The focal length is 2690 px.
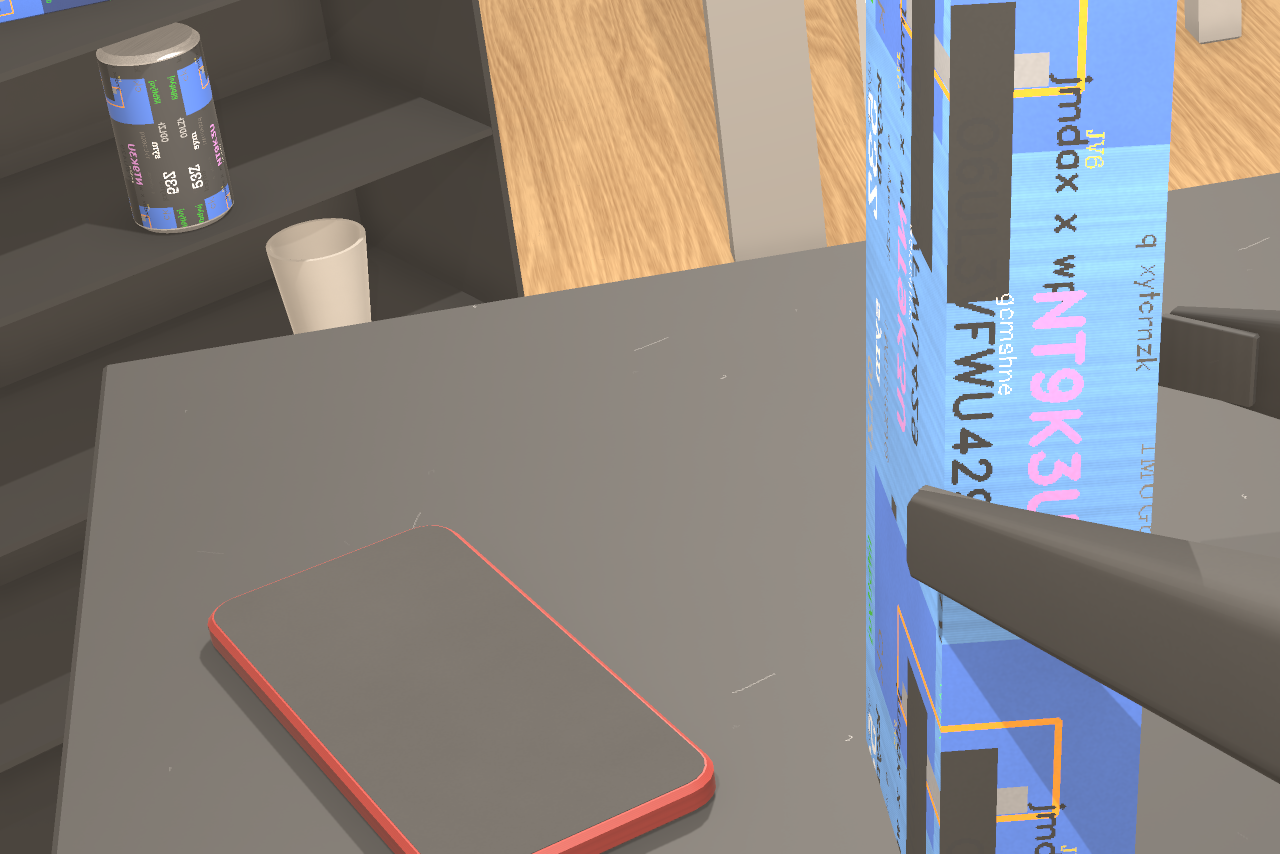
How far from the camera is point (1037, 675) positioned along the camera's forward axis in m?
0.457

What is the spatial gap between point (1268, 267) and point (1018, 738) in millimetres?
422

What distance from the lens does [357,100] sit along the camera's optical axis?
1899 millimetres

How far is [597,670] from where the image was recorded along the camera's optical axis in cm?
67.9

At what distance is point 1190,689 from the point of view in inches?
15.80

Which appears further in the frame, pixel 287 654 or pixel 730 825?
pixel 287 654

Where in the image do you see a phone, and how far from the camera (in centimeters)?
(457,705), 67.3 centimeters

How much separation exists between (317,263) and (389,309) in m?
0.146

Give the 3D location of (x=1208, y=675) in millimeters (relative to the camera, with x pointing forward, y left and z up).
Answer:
(398, -84, -37)

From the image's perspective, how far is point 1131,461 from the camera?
1.447ft

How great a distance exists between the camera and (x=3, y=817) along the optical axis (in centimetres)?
195.8

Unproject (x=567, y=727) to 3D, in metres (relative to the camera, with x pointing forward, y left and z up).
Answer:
(0.659, 0.018, -0.074)

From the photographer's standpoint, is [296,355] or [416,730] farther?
[296,355]

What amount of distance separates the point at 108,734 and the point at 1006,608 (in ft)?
1.100

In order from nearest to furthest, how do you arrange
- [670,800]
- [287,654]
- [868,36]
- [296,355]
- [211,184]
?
[868,36] → [670,800] → [287,654] → [296,355] → [211,184]

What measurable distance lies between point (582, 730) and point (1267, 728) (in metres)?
0.287

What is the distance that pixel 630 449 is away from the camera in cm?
79.4

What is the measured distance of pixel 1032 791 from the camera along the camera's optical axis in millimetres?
467
